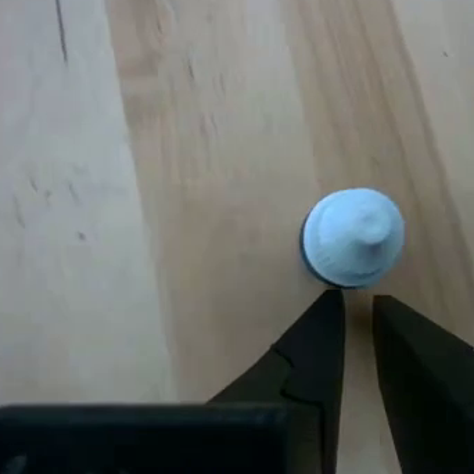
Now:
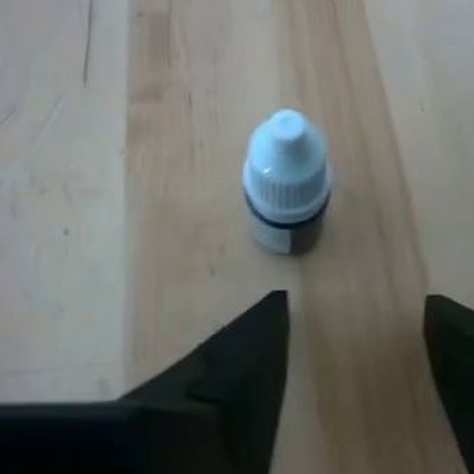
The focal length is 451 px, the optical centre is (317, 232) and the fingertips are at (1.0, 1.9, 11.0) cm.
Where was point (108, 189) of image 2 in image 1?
[119, 183]
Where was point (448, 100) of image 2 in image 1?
[469, 40]
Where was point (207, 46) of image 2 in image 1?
[198, 0]
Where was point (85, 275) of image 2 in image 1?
[112, 280]
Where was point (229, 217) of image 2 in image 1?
[256, 202]
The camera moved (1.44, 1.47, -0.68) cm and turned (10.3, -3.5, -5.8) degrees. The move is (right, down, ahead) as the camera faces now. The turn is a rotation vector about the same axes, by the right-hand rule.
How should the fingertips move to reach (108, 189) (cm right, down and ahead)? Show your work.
In image 1: (119, 183)
Lens distortion: small
Corrected for the turn = (119, 183) rotated by (-10.3, 3.5, 5.8) degrees = (154, 247)
Disparity in y = 247 - 189 = 58 px
Pixels from centre = 247 - 232 = 15 px
Depth = (focal length * move down - pixels from centre * move ahead) / disparity = (451 * 1.47 - 15 * (-0.68)) / 58 = (662.97 - (-10.2)) / 58 = 673.17 / 58 = 11.6 cm
Right of the camera = (x - centre x) * depth / focal length = (108 - 317) * 11.6 / 451 = -5.4 cm
Down from the camera = (y - centre y) * depth / focal length = (189 - 232) * 11.6 / 451 = -1.1 cm
From the fingertips = (right, down, depth) - fingertips = (-5.4, -1.1, 11.6) - (1.0, 1.9, 11.0) = (-6.4, -3.0, 0.6) cm
Between the fingers? no
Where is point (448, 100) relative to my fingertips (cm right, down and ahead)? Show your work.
In image 1: (469, 40)
Lens distortion: small
Corrected for the turn = (469, 40) rotated by (-10.3, 3.5, 5.8) degrees = (505, 143)
Disparity in x = 505 - 448 = 57 px
Pixels from centre = 505 - 317 = 188 px
Depth = (focal length * move right - pixels from centre * move ahead) / disparity = (451 * 1.44 - 188 * (-0.68)) / 57 = (649.44 - (-127.84)) / 57 = 777.28 / 57 = 13.6 cm
Right of the camera = (x - centre x) * depth / focal length = (448 - 317) * 13.6 / 451 = 4.0 cm
Down from the camera = (y - centre y) * depth / focal length = (100 - 232) * 13.6 / 451 = -4.0 cm
From the fingertips = (right, down, depth) - fingertips = (4.0, -4.0, 13.6) - (1.0, 1.9, 11.0) = (3.0, -5.9, 2.6) cm
Between the fingers? no
